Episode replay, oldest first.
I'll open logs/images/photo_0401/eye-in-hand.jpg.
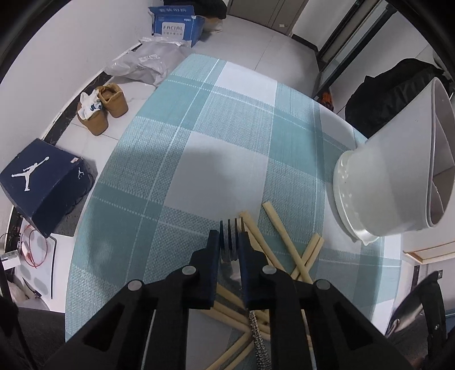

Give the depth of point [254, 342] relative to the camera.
0.104 m
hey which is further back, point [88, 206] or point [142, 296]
Point [88, 206]
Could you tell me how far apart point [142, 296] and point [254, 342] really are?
0.107 m
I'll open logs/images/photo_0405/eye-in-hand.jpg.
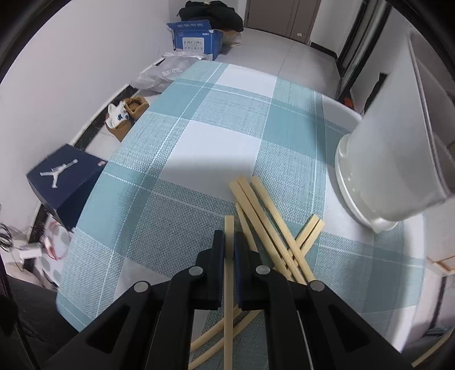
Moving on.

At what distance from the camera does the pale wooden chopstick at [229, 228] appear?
0.123 m
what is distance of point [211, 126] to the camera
0.165 m
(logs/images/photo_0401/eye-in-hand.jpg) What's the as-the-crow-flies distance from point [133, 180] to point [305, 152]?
0.172 m
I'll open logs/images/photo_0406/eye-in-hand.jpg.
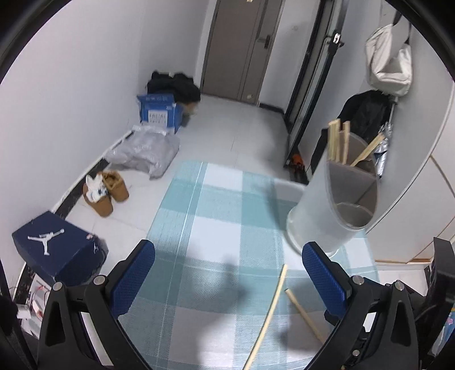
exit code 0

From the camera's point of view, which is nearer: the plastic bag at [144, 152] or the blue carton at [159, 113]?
The plastic bag
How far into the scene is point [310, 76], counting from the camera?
1.292 m
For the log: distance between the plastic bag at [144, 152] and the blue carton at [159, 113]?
0.474 m
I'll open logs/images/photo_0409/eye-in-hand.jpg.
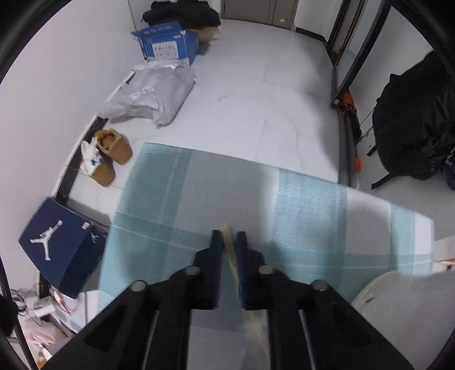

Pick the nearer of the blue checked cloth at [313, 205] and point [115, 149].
The blue checked cloth at [313, 205]
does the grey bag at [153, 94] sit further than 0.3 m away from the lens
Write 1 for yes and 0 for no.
1
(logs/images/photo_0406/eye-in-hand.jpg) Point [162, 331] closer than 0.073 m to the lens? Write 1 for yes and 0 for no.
0
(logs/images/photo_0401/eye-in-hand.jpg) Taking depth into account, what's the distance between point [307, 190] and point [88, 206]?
0.197 m
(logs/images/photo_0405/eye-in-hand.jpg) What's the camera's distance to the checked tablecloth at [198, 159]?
0.150 m
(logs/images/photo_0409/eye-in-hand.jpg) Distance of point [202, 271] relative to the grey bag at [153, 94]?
0.705 m
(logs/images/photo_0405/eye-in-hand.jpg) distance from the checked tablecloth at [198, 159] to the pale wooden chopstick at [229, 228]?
0.066 m
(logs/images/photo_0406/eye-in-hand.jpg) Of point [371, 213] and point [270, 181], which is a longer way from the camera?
Point [270, 181]
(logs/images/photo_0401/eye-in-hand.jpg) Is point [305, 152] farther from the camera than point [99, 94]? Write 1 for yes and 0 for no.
0
